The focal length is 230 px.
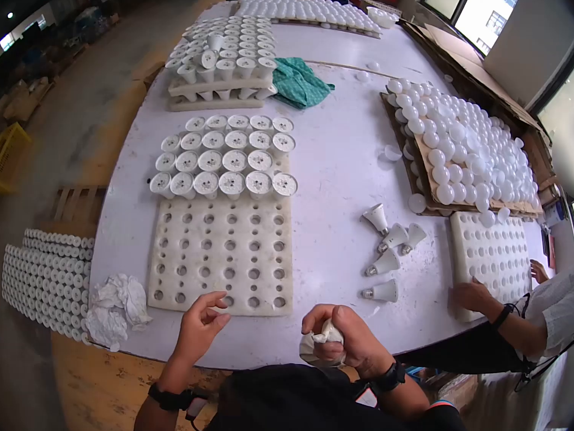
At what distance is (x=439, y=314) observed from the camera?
0.571 m

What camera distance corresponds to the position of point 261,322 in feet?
1.700

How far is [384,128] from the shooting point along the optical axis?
82.8 centimetres

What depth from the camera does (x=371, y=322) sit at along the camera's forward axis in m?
0.563

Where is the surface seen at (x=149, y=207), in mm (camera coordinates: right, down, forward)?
(-411, -25, 614)

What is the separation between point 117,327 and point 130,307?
7.5cm

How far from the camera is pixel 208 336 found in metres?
0.326

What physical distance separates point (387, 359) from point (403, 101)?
86.6cm

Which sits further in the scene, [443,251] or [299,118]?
[299,118]

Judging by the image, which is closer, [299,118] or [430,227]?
[430,227]

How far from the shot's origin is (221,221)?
23.20 inches

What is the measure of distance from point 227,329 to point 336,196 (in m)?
0.477

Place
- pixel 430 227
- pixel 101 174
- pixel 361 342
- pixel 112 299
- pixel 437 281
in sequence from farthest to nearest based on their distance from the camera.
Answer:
1. pixel 101 174
2. pixel 430 227
3. pixel 437 281
4. pixel 112 299
5. pixel 361 342

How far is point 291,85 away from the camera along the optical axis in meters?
0.773

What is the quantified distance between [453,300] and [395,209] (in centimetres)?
36.8

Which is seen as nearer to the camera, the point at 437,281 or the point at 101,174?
the point at 437,281

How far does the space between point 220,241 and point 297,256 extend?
0.200 metres

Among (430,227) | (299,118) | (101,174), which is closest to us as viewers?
(430,227)

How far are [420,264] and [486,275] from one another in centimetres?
27.8

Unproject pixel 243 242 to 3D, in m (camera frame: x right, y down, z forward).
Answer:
(-0.109, 0.068, 0.575)

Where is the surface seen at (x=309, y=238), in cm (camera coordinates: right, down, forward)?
(6.0, 6.1, 62.9)

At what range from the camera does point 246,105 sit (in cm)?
76.0

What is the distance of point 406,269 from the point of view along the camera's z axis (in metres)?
0.626
